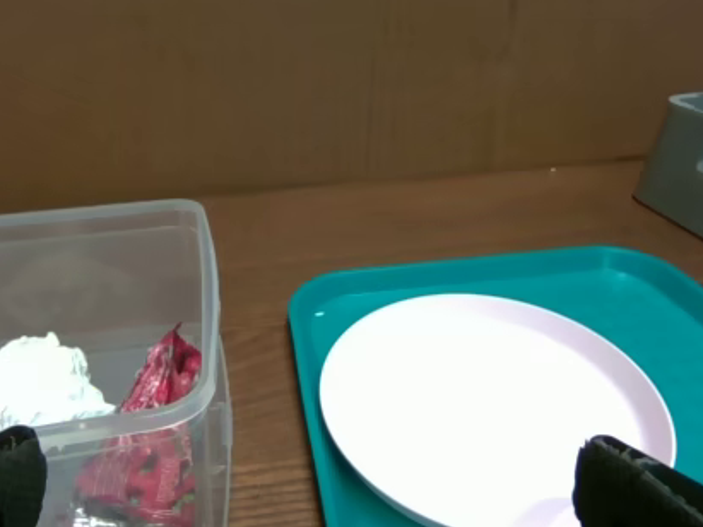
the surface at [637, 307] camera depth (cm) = 42
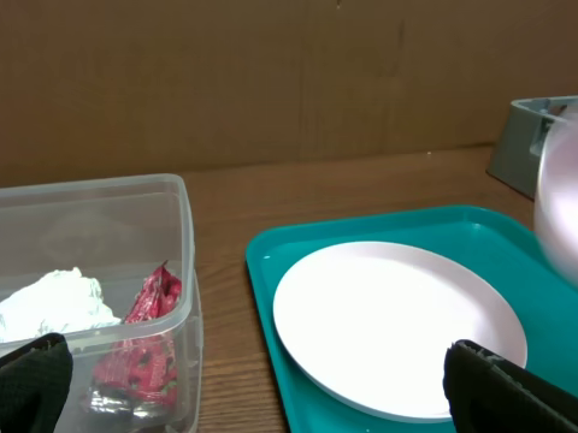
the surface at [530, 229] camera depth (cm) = 47
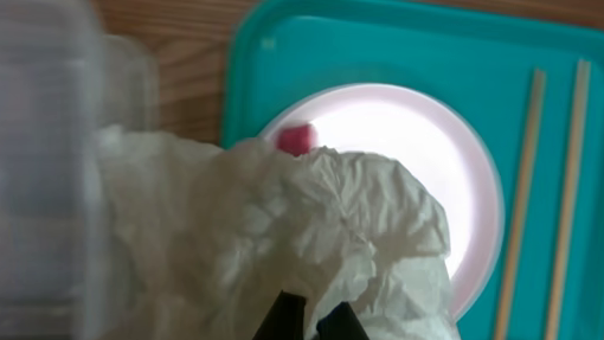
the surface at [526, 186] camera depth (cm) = 28
